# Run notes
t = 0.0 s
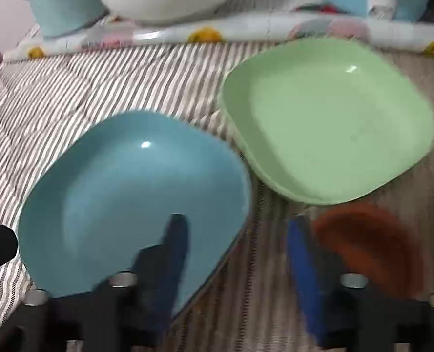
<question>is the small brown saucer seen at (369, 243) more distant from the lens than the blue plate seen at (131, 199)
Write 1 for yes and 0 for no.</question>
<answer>0</answer>
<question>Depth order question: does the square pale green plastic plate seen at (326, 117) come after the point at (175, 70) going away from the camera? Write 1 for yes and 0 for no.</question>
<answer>0</answer>
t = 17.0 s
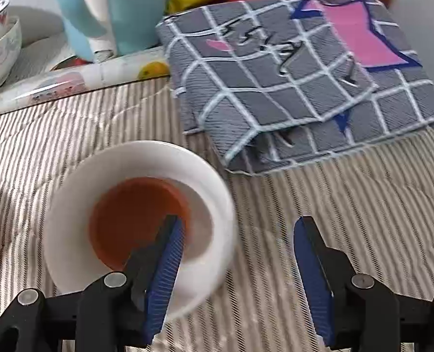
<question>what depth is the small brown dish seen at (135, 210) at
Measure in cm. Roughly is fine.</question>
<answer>20 cm</answer>
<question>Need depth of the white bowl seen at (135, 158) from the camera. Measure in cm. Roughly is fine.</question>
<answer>20 cm</answer>
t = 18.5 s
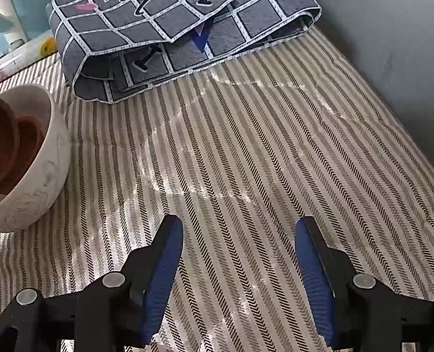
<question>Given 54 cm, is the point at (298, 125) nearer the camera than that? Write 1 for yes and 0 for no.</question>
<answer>1</answer>
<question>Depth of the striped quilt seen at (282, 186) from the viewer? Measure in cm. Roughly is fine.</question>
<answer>19 cm</answer>
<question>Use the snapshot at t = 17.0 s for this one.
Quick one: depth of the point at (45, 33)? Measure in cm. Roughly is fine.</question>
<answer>42 cm</answer>
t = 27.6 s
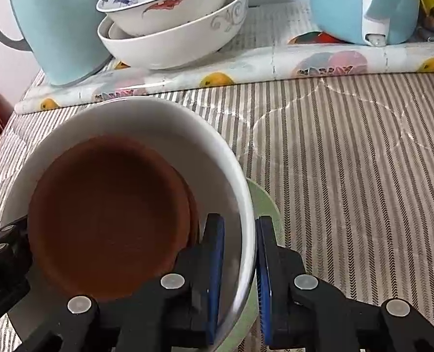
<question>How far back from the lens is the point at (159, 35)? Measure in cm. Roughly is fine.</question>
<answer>27 cm</answer>
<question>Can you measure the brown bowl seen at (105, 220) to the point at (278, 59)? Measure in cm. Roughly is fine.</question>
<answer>24 cm</answer>
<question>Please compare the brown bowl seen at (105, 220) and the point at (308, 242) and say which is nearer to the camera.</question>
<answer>The brown bowl seen at (105, 220)</answer>
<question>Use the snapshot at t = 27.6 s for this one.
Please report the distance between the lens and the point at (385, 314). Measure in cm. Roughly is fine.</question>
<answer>6 cm</answer>
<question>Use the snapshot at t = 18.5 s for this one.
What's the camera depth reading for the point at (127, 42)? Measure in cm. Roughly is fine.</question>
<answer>23 cm</answer>
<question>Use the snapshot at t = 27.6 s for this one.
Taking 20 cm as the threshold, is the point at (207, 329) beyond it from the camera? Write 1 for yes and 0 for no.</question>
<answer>0</answer>
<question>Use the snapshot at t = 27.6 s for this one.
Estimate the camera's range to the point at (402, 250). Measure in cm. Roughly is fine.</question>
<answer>19 cm</answer>
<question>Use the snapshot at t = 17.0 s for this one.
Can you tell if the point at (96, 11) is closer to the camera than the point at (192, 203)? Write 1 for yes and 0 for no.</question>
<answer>0</answer>
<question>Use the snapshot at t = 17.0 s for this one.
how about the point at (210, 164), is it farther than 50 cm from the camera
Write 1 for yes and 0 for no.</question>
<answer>0</answer>
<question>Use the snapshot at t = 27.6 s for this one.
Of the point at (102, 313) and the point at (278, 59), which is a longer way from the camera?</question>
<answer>The point at (278, 59)</answer>
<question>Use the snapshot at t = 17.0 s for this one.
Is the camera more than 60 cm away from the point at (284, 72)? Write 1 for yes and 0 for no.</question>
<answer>0</answer>
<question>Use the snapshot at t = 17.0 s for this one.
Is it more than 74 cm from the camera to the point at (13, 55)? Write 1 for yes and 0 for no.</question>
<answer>0</answer>
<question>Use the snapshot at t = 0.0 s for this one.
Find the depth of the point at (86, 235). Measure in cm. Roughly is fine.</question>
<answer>20 cm</answer>
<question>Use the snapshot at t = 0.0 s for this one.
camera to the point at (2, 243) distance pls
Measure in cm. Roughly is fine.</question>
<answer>12 cm</answer>
